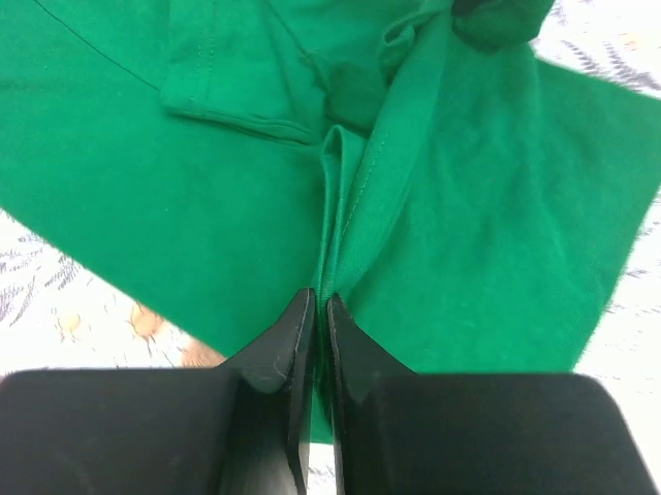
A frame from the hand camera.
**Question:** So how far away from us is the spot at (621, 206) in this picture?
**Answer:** Roughly 21.5 cm from the viewpoint.

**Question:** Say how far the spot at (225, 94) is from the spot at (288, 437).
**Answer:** Best guess: 17.7 cm.

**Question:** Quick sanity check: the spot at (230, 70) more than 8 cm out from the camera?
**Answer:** Yes

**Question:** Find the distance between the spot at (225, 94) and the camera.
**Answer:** It's roughly 20.5 cm from the lens.

